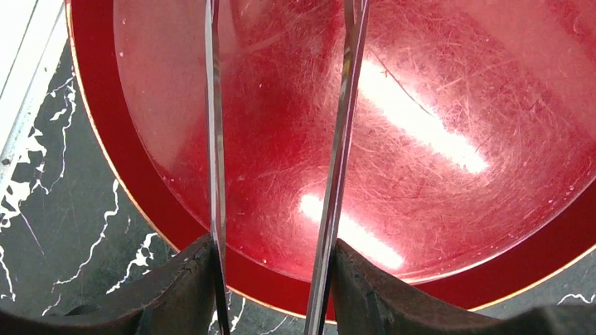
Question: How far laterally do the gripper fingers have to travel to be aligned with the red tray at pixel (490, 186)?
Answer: Right by 4.9 inches.

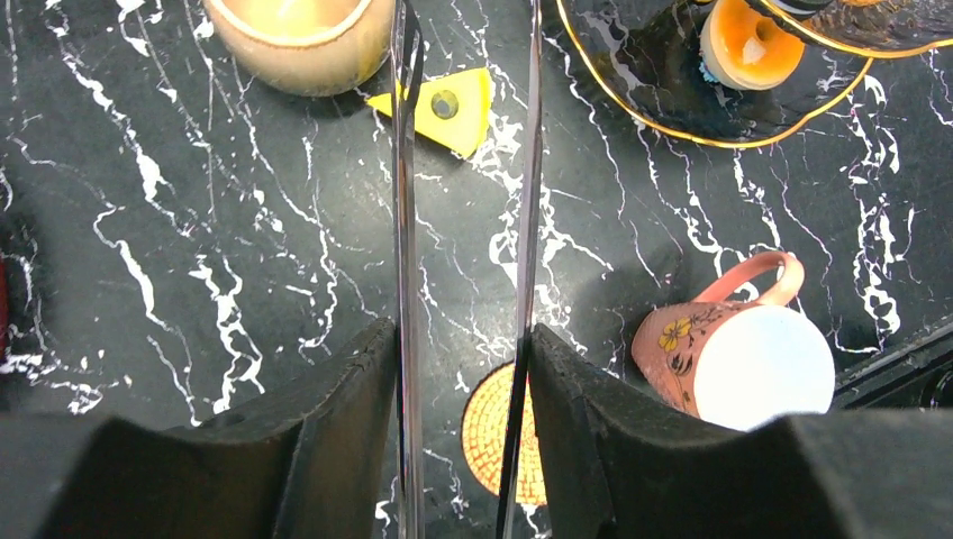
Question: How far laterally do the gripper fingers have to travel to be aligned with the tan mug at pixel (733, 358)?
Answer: Right by 5.6 inches.

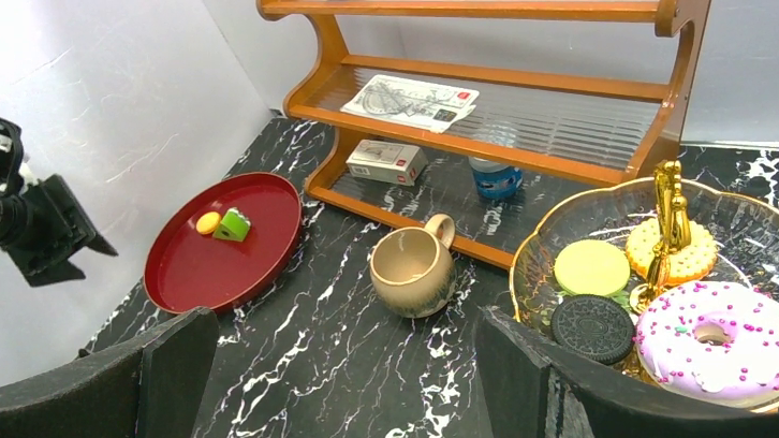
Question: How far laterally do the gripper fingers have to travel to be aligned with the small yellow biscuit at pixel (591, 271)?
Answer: Right by 6.0 inches.

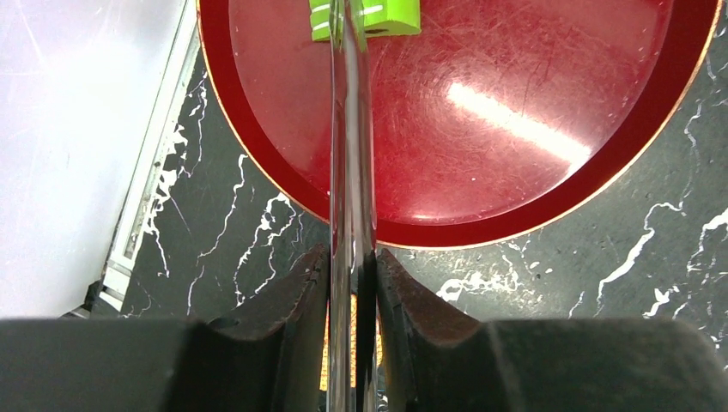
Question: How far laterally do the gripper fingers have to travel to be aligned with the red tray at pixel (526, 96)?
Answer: Right by 4.5 inches.

